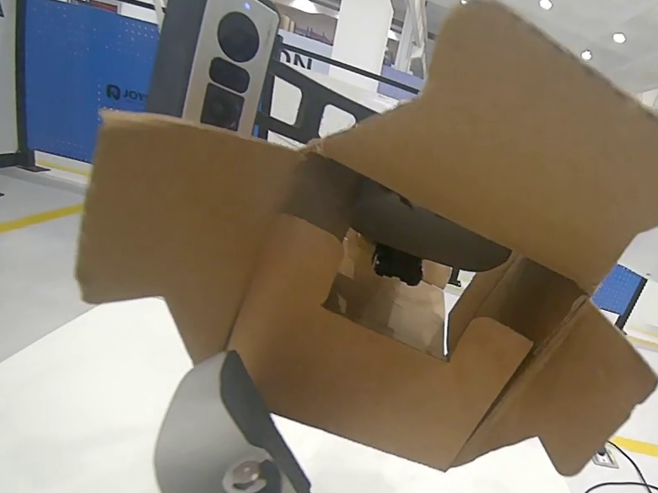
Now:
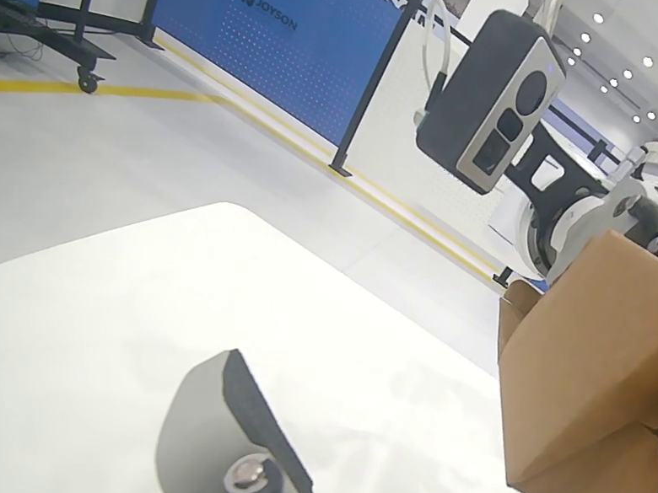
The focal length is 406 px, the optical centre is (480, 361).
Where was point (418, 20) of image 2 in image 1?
[287, 59]
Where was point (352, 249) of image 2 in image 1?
hidden
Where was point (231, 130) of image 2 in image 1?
hidden
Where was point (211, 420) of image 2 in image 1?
on the gripper
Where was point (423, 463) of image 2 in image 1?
[382, 487]
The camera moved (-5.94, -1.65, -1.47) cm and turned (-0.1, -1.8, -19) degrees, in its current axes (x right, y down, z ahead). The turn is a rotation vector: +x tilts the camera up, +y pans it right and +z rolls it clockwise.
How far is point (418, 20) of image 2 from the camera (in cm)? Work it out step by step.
In image 1: (287, 59)
Lens distortion: too large to triangulate
Depth by eye ≈ 239.3 cm
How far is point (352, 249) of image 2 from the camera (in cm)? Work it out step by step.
In image 1: hidden, so can't triangulate
Depth by eye ≈ 212.1 cm
